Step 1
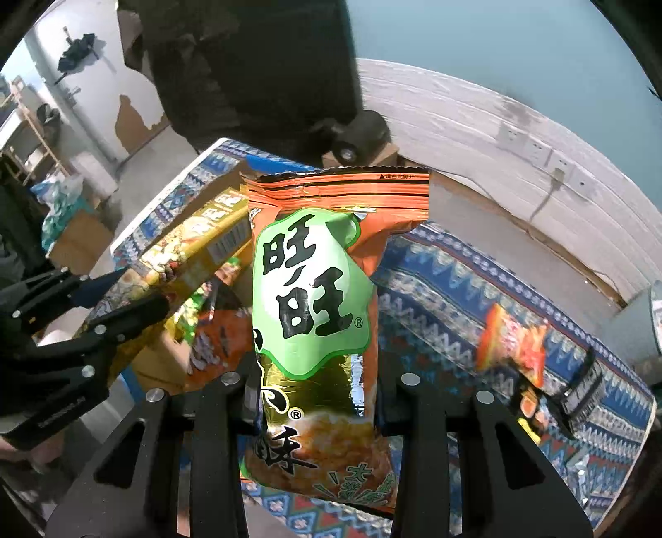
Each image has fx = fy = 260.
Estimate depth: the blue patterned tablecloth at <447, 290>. 27.2 cm.
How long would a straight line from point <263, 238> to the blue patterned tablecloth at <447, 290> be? 25.0 cm.
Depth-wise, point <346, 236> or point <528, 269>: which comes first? Point <346, 236>.
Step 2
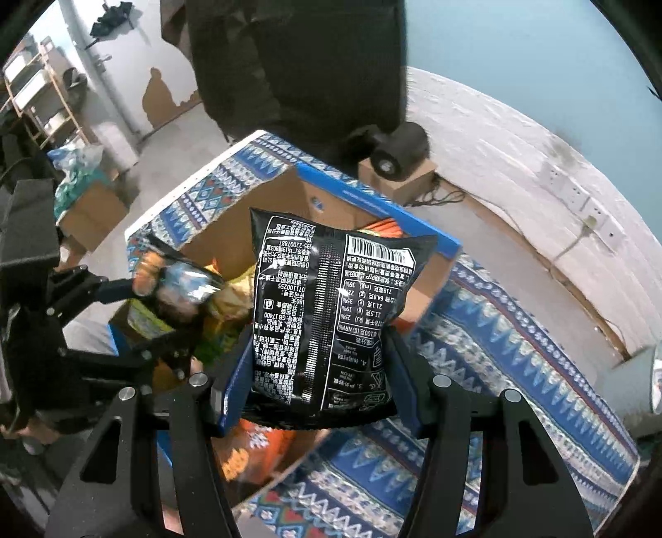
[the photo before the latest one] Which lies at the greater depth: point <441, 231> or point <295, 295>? Point <441, 231>.
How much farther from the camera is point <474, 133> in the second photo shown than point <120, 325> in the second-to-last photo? 49.2 cm.
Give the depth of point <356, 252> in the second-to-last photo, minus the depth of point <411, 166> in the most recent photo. -64.8 cm.
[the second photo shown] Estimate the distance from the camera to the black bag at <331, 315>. 9.4 cm.
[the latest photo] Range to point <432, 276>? 25.6 cm.
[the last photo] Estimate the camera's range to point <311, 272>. 9.6 cm.
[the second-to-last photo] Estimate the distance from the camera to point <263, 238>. 9.1 cm.
